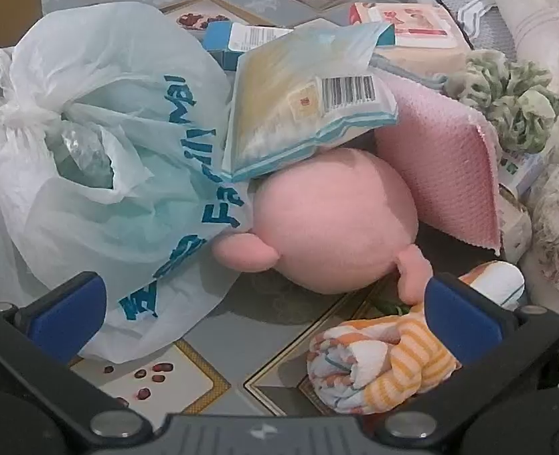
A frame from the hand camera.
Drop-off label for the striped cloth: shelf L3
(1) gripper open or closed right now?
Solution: The gripper is open, with its two jaws wide apart.
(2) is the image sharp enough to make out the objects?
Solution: yes, reasonably sharp
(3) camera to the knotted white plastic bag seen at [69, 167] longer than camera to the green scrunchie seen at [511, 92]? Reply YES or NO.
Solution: NO
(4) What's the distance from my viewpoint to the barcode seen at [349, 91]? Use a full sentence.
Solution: In camera coordinates, the barcode seen at [349, 91] has a depth of 25.5 cm.
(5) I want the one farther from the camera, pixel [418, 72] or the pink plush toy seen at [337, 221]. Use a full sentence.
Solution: As for pixel [418, 72] and the pink plush toy seen at [337, 221], the farther away is pixel [418, 72].
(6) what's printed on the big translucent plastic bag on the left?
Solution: It has dark blue-green lettering running down it.
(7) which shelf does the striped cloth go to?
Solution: shelf L3
